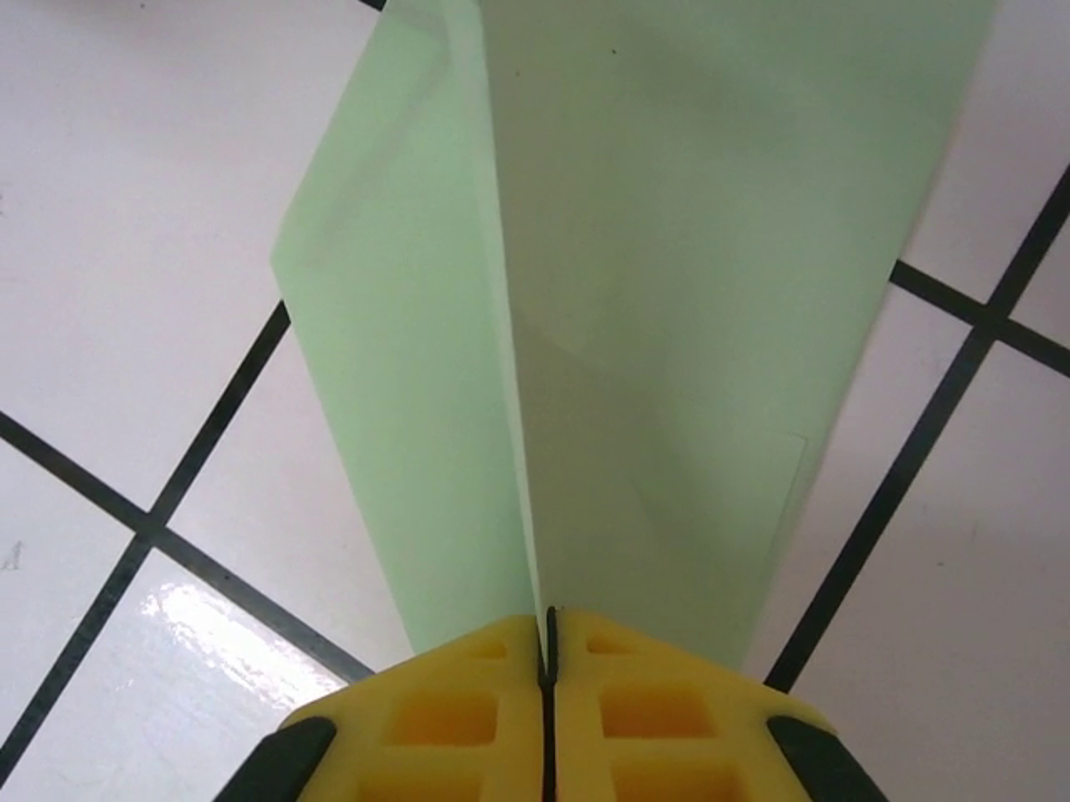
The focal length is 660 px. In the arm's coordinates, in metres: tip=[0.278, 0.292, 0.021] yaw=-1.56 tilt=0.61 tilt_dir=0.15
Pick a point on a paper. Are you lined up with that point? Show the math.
Paper: pixel (669, 335)
Spot straight below the gripper: (555, 636)
Offset right in the picture ~ 0.019 m
Offset up in the picture ~ 0.047 m
Picture right, in the arm's axes = (cos(yaw), sin(yaw)) = (cos(-1.56), sin(-1.56)) = (0.011, -1.000)
Picture up, in the arm's axes = (-sin(yaw), cos(yaw)) = (1.000, 0.011)
Move = offset right * picture right + offset up * picture up = 0.019 * (0.011, -1.000) + 0.047 * (1.000, 0.011) = (0.047, -0.018) m
Target = tip + move = (0.278, 0.292) + (0.047, -0.018) = (0.325, 0.274) m
Distance to move = sqrt(0.047**2 + (-0.018)**2) = 0.050 m
Lined up (within 0.02 m)? 0.050 >= 0.02, so no
